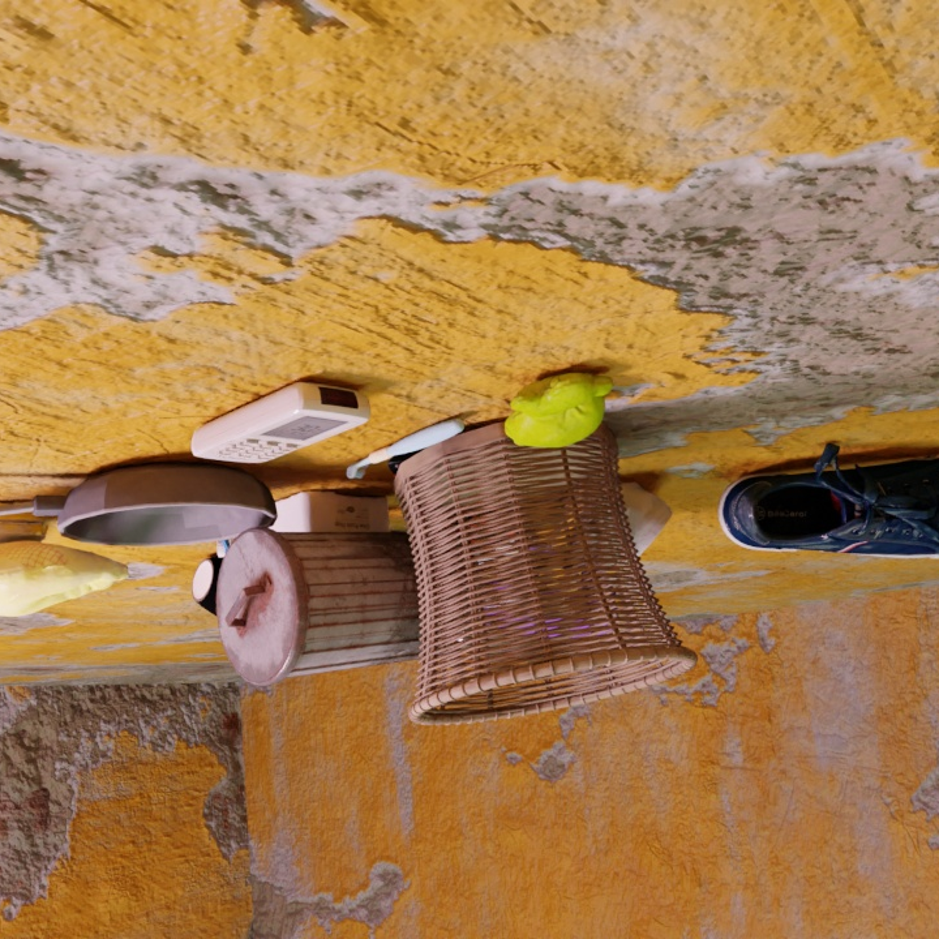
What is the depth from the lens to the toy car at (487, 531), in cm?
124.4
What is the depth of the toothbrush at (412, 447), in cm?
94.0
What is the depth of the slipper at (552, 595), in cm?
119.2
